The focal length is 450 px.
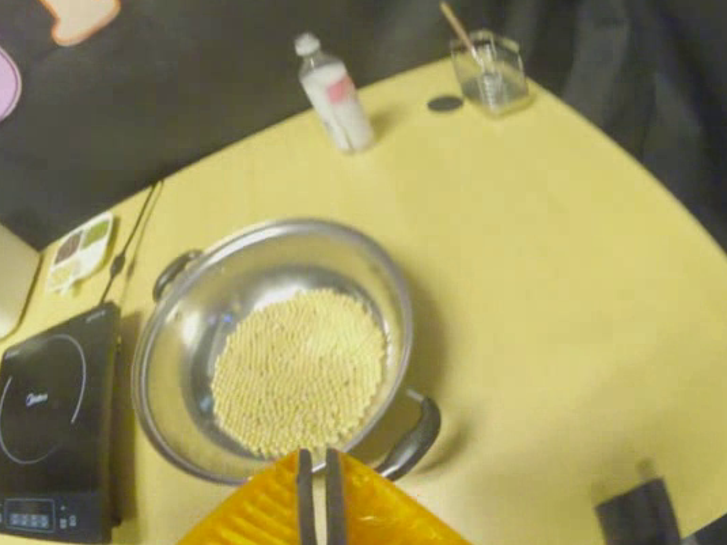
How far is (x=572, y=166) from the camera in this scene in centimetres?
45.0

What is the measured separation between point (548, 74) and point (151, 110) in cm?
75.9

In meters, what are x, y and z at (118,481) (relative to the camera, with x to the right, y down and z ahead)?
(-0.265, 0.268, 0.379)

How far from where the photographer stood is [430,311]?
0.396 m

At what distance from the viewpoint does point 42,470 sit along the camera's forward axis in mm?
347

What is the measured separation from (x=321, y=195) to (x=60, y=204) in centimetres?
55.6

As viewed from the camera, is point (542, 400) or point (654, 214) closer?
point (542, 400)

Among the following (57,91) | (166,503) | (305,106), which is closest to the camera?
(166,503)

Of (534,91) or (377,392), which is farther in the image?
(534,91)

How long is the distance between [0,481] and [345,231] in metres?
0.561

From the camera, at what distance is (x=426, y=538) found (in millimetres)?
86

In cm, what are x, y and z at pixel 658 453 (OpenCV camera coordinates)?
(22.7, 14.8, 24.4)

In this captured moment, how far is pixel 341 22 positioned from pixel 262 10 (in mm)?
126

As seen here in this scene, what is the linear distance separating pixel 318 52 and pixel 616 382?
0.511 m

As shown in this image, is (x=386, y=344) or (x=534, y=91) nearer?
(x=386, y=344)

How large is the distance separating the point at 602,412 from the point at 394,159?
42.2 centimetres

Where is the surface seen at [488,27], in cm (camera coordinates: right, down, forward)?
(23.7, -48.9, 64.2)

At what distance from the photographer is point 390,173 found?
1.780ft

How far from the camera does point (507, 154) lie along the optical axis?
0.496m

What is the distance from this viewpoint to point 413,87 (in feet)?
2.190

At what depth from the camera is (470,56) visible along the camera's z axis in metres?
0.523

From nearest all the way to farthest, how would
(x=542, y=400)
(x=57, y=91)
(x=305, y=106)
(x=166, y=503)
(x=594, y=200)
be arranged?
1. (x=542, y=400)
2. (x=166, y=503)
3. (x=594, y=200)
4. (x=57, y=91)
5. (x=305, y=106)

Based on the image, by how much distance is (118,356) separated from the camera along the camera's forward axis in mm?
504
